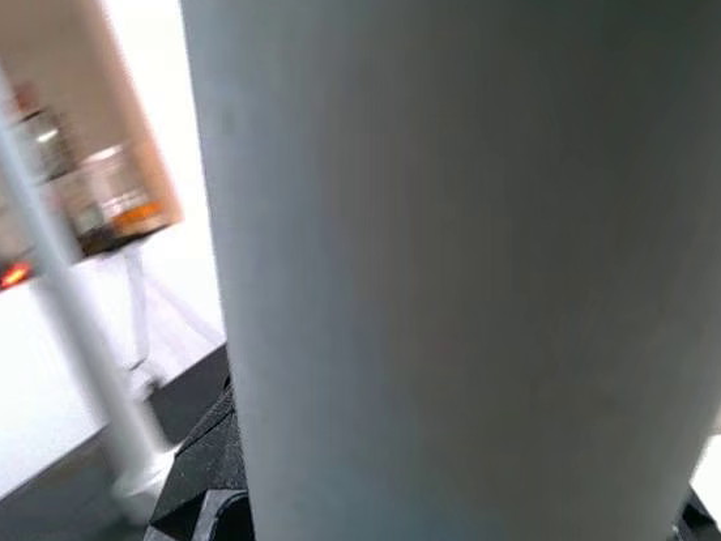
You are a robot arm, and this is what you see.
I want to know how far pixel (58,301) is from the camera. 15.1 inches from the camera.
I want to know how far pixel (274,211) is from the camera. 1.8 inches from the camera.
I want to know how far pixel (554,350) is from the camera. 1.8 inches from the camera.
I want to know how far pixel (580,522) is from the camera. 2.1 inches from the camera.
